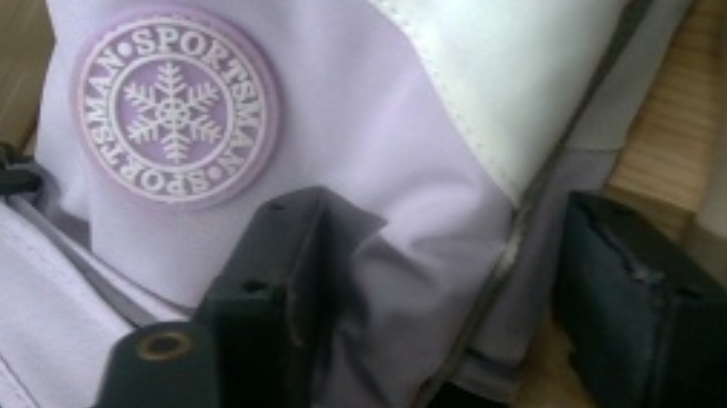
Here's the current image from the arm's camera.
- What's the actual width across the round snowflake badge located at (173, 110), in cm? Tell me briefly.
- Probably around 3 cm.
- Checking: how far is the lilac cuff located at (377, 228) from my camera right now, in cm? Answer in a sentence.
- The lilac cuff located at (377, 228) sits about 9 cm away.
